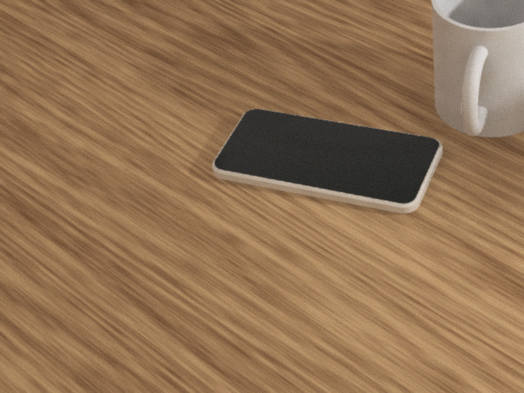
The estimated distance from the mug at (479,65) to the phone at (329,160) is 12 cm.
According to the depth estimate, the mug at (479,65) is 74 cm from the camera.
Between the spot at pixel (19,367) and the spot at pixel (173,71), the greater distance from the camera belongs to the spot at pixel (173,71).
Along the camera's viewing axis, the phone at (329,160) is 79 cm out.
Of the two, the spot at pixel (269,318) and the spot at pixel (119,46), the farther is the spot at pixel (119,46).
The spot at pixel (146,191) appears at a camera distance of 80 cm.
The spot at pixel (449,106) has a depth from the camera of 80 cm.
